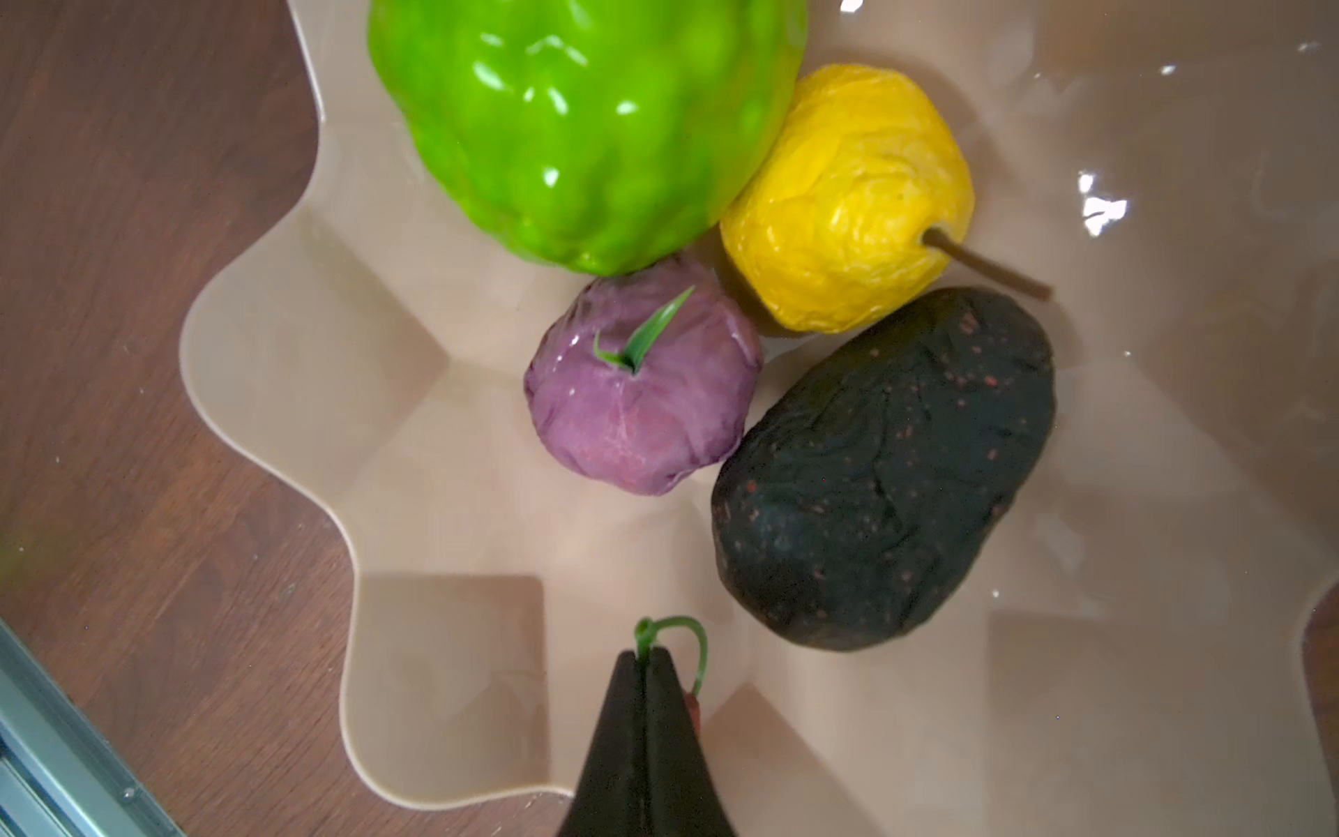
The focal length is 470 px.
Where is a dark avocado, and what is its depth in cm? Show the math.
Position in the image: (862, 495)
Endpoints: (752, 614), (1035, 320)
Apparent size = sqrt((1035 - 752)**2 + (614 - 320)**2) = 408 px
Physical size ~ 8.6 cm
Distance = focal length * physical size / apparent size = 470 * 8.6 / 408 = 9.9 cm
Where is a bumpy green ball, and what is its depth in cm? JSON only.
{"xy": [593, 117], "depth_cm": 7.2}
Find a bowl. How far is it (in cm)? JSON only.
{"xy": [351, 379], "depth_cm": 12.3}
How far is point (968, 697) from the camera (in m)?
0.12
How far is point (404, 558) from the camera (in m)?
0.13
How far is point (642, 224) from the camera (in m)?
0.09
